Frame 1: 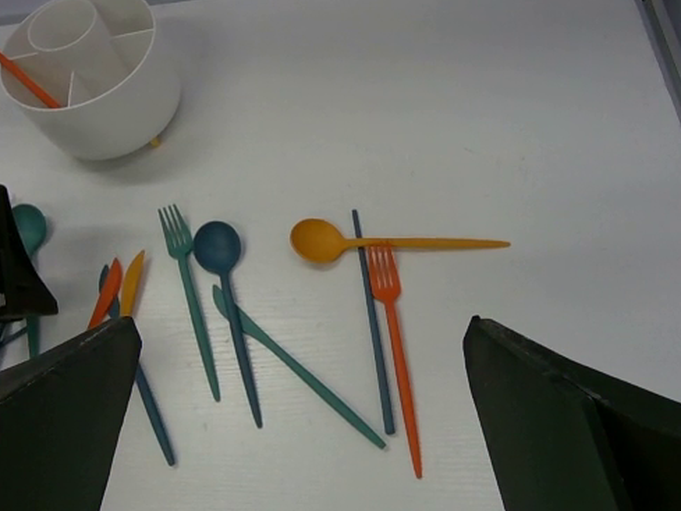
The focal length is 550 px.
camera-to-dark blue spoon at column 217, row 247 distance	45.8 cm
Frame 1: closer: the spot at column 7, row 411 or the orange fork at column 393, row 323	the spot at column 7, row 411
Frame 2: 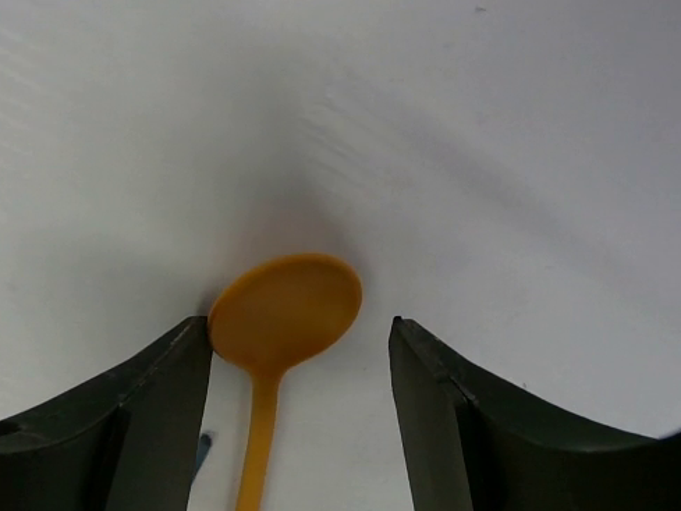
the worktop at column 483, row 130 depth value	15.1 cm
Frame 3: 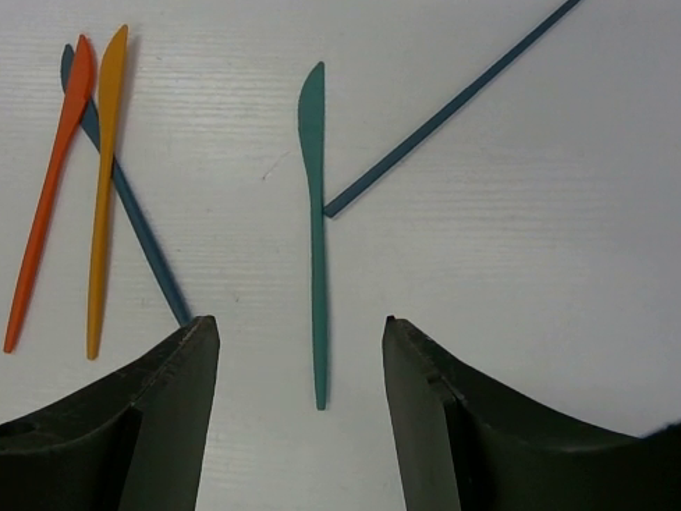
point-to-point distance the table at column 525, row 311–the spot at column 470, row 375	21.2 cm
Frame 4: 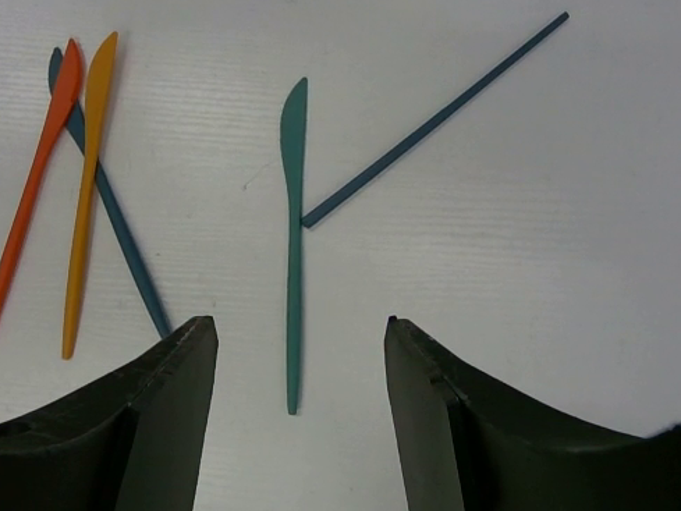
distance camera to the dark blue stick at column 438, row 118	30.8 cm
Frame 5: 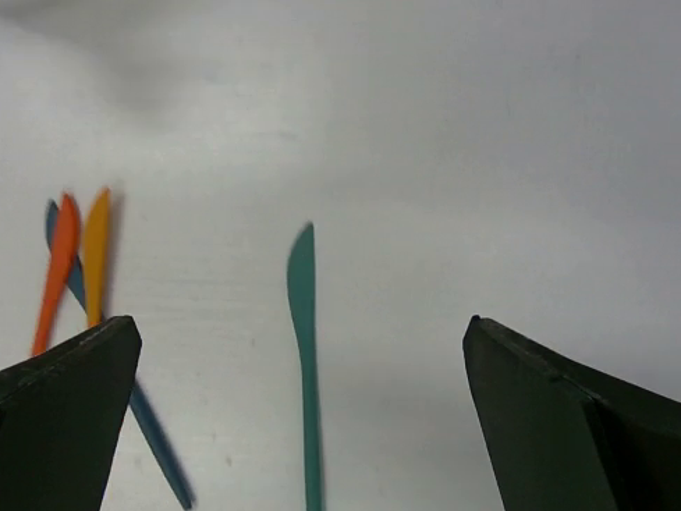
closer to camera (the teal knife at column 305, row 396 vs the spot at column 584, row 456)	the spot at column 584, row 456
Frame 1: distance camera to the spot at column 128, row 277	46.1 cm
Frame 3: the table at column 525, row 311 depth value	29.9 cm
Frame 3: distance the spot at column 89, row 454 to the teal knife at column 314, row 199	24.3 cm
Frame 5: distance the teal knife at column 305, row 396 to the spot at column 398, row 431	5.2 cm
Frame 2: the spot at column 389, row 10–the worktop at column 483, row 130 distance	4.2 cm
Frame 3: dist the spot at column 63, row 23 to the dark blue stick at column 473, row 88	23.4 cm
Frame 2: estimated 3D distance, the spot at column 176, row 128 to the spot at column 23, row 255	4.8 cm
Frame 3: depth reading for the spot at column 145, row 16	30.0 cm
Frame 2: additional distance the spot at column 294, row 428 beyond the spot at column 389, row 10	4.4 cm
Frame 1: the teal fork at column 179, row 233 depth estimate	48.0 cm
